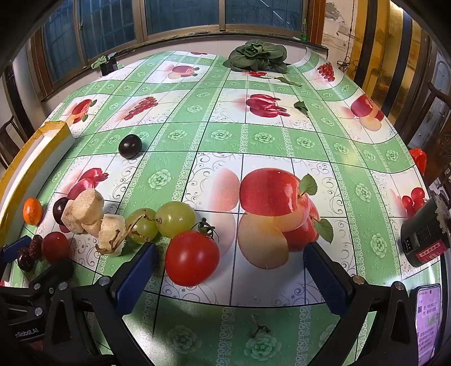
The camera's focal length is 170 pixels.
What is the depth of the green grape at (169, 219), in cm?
10.8
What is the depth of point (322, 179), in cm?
15.2
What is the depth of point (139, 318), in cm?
8.2
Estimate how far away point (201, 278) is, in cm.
8.7
